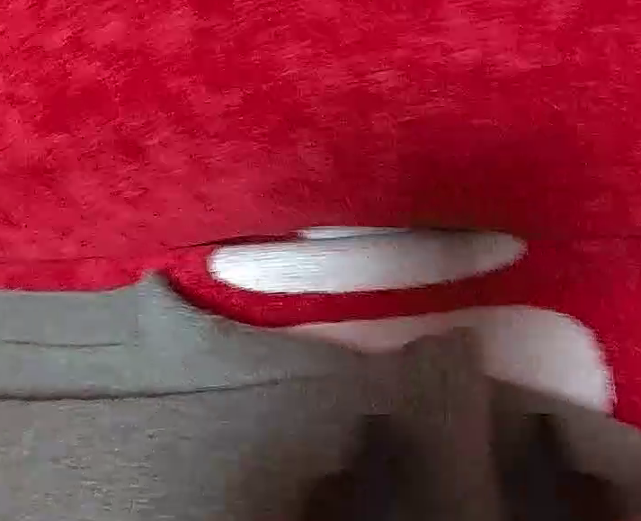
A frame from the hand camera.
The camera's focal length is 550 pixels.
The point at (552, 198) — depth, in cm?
13.9 centimeters
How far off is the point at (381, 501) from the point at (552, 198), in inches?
3.6 inches
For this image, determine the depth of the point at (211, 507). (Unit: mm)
139 millimeters
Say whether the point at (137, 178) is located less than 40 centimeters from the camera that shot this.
yes
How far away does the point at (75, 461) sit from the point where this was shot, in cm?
15.6 centimeters
